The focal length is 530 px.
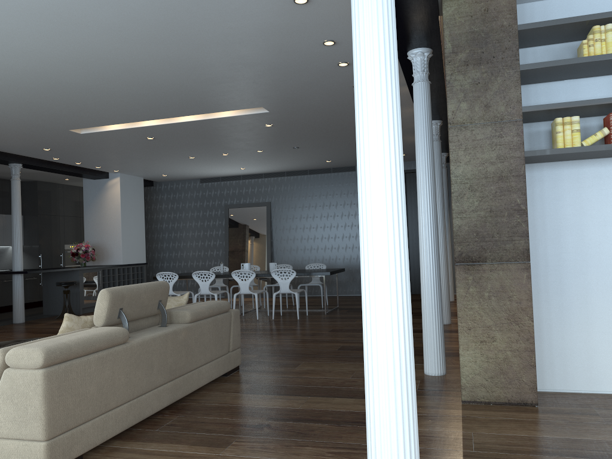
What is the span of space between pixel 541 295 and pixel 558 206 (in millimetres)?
691

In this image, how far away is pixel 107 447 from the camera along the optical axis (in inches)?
127

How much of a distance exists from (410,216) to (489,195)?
8276 millimetres

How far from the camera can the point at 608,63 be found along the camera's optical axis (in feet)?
12.1

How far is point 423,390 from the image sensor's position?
4190 mm

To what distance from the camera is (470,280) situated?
3.81m

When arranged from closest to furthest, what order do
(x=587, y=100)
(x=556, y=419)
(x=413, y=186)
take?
(x=556, y=419) → (x=587, y=100) → (x=413, y=186)

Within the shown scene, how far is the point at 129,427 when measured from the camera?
3.43 metres

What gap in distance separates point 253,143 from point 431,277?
5.29m

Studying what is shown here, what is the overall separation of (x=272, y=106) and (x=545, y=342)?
4.36 metres

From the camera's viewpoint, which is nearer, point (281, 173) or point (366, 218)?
point (366, 218)

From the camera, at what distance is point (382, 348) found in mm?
1833

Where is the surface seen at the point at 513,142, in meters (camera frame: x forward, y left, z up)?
(3.75, -1.47, 0.61)

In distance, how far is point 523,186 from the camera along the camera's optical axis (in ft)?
12.2

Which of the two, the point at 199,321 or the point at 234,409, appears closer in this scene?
the point at 234,409

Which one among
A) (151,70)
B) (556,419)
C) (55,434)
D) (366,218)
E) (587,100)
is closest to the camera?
(366,218)

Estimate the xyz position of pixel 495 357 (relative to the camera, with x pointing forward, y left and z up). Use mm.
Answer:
(3751, -1343, -907)

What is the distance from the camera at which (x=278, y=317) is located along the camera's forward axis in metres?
8.90

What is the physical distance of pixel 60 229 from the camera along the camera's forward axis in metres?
13.2

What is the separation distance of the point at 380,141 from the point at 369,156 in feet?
0.22

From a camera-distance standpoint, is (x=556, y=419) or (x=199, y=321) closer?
(x=556, y=419)

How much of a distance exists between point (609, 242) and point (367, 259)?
288 cm

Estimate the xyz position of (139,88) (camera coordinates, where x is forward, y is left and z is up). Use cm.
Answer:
(586, 184, 156)
